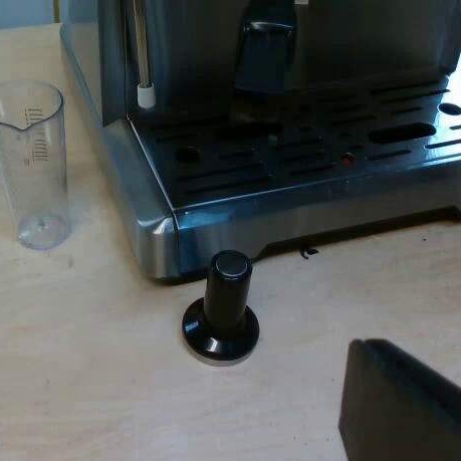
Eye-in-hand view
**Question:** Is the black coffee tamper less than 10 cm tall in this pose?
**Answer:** yep

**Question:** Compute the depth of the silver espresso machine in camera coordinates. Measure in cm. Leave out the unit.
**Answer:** 46.5

